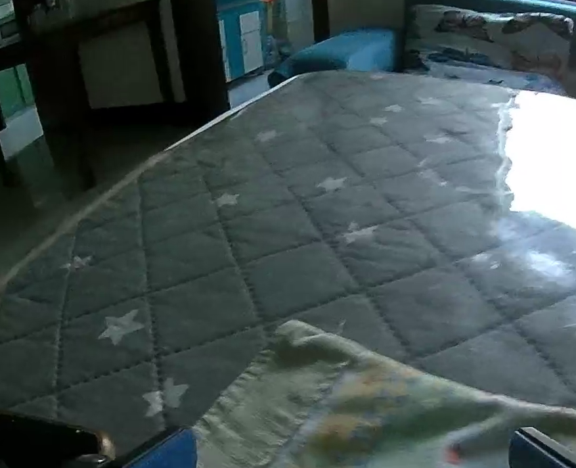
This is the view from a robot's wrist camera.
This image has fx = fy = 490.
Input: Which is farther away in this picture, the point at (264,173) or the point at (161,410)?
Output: the point at (264,173)
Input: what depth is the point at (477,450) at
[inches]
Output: 6.0 inches
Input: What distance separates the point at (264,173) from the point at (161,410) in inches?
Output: 8.9 inches
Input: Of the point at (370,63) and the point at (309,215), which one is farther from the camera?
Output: the point at (370,63)
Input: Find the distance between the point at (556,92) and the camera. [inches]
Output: 56.5 inches
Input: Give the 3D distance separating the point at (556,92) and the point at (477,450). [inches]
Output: 64.3 inches
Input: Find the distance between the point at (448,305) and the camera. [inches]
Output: 9.0 inches
